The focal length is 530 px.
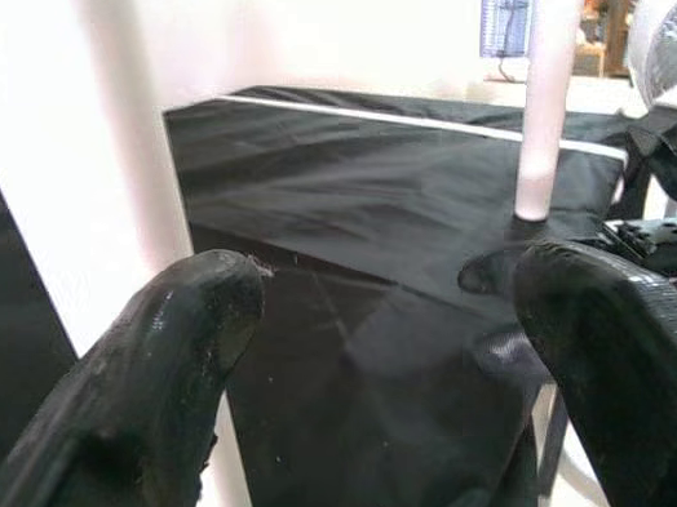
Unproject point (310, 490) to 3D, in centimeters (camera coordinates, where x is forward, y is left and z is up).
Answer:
(21.7, 1.1, -9.8)

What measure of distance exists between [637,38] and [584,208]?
0.14 meters

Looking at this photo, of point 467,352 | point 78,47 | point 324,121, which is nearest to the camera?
point 78,47

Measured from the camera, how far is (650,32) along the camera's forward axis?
1.068ft

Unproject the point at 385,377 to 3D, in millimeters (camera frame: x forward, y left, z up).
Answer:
(274, -25, -64)

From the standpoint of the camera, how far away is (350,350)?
29.4 centimetres

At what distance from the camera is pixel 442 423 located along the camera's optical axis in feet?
0.81

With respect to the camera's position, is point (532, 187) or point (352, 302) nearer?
point (352, 302)

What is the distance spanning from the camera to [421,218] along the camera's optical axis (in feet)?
1.46

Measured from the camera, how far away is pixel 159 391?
6.1 centimetres

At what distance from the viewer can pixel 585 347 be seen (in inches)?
3.05

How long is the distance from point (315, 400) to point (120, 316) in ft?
0.66

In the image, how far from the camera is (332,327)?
1.035 feet

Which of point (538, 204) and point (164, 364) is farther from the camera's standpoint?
point (538, 204)

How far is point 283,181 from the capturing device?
0.56 meters

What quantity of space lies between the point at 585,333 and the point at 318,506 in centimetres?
16.6

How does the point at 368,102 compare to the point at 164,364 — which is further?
the point at 368,102

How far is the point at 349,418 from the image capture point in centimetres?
25.1

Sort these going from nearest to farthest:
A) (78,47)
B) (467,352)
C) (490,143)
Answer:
(78,47) < (467,352) < (490,143)

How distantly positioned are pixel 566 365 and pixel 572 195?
1.401ft

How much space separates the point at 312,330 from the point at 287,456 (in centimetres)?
9.2

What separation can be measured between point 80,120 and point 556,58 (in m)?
0.38

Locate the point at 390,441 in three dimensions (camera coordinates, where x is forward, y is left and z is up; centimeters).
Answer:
(23.8, -2.4, -8.5)
